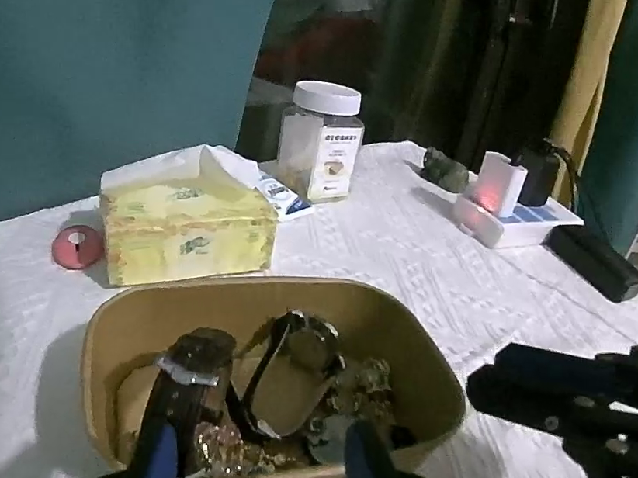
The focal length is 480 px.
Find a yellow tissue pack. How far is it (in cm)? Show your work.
Pixel: (209, 224)
Opposite edges: (105, 232), (275, 212)
Size in the image = sqrt((275 - 105)^2 + (232 - 212)^2) = 171 px
Real size: about 11.6 cm
Distance from the camera = focal length * real size / size in the image = 480 * 11.6 / 171 = 32.6 cm
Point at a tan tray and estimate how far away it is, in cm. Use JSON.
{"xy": [140, 322], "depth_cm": 24.1}
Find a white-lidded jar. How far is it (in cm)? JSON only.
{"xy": [321, 126], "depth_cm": 41.1}
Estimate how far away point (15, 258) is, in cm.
33.6
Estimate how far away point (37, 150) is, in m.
0.35
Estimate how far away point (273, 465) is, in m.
0.22
